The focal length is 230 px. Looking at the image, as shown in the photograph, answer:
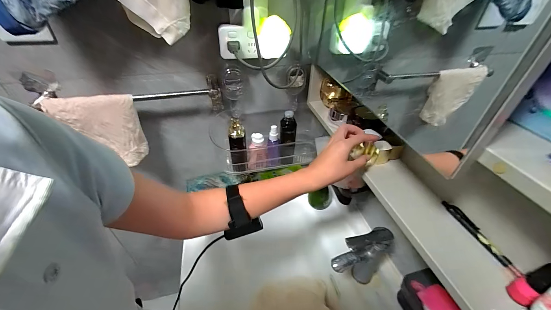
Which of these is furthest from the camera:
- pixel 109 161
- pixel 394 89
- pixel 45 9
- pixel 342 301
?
pixel 394 89

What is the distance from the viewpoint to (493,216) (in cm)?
33.2

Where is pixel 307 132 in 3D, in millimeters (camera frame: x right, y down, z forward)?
(100, -71, 729)

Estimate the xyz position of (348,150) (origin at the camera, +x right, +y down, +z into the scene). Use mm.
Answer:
(125, -8, 397)

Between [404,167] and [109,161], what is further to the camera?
[404,167]

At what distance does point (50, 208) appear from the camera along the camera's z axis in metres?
0.18

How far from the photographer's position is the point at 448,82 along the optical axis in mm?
720

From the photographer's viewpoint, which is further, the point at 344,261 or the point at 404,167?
the point at 344,261

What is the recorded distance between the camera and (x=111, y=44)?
1.616ft

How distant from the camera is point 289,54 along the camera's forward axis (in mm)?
598

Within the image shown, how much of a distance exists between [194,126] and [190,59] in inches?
7.20

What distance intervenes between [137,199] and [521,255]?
50.2 cm

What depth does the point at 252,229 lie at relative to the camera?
0.43 meters

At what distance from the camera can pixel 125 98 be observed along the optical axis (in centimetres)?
51.9

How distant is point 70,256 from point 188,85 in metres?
0.48

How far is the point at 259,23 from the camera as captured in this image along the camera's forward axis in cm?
47.9

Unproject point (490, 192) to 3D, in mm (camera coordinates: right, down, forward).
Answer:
(310, 55, 336)

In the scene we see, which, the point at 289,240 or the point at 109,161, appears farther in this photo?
the point at 289,240

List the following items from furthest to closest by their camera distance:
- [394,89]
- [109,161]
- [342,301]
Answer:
[394,89] > [342,301] > [109,161]

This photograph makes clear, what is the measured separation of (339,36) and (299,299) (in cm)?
64.5

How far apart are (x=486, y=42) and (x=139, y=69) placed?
100.3 centimetres

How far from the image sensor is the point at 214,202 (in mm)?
363

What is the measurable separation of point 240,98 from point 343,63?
289mm
